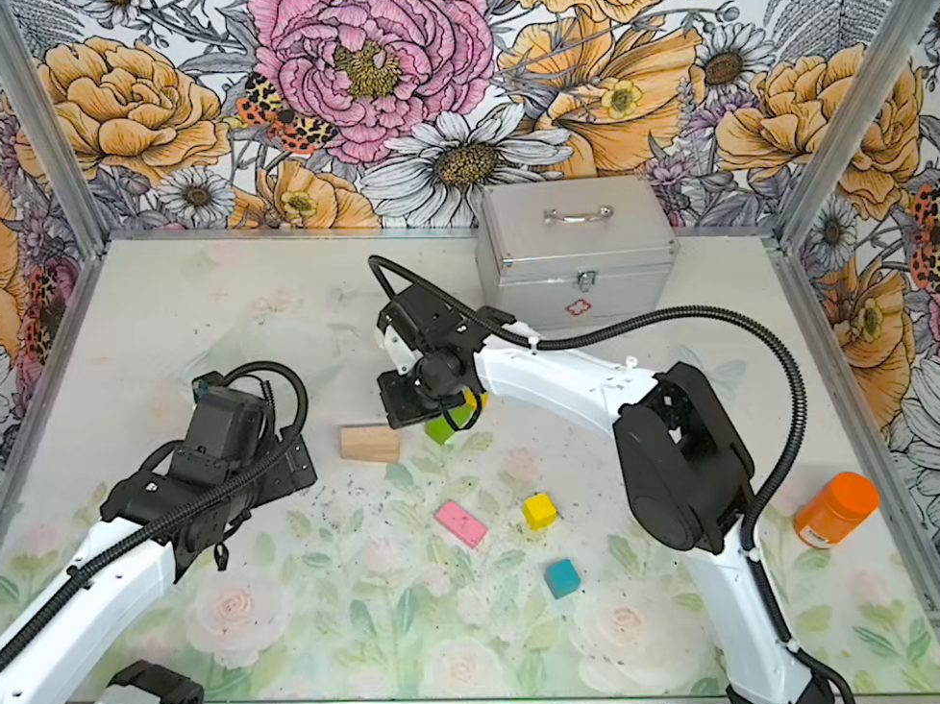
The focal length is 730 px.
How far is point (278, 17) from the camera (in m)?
0.982
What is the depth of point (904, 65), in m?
0.991
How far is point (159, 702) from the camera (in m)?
0.646
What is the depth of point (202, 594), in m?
0.863
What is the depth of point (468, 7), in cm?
97.4
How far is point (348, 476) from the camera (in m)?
0.955
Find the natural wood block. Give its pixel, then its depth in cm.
(354, 442), 94.9 cm
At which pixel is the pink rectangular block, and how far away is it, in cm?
(470, 530), 90.6 cm
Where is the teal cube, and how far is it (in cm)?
(562, 576), 86.8 cm
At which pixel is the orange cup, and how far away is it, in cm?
(835, 511), 83.1 cm
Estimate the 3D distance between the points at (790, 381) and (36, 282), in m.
1.014
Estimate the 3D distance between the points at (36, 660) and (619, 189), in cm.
91.2
